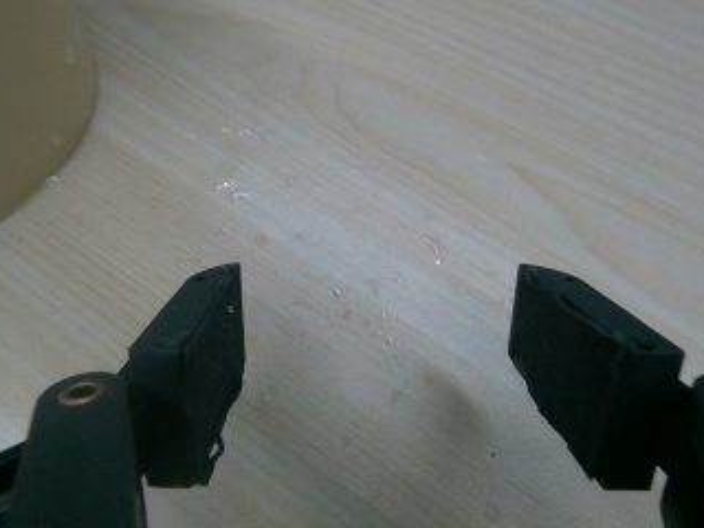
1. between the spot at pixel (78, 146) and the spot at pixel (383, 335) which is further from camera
The spot at pixel (78, 146)
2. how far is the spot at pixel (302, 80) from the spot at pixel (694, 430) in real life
15 centimeters
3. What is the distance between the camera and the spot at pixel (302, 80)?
17 centimeters
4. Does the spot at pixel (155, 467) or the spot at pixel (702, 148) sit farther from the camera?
The spot at pixel (702, 148)
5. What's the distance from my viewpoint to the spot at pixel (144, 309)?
12 centimeters
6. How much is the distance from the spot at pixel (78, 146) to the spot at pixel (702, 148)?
21 centimeters
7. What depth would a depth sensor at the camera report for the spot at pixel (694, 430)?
6 centimeters
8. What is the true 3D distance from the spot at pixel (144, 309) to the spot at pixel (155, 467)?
6 centimeters
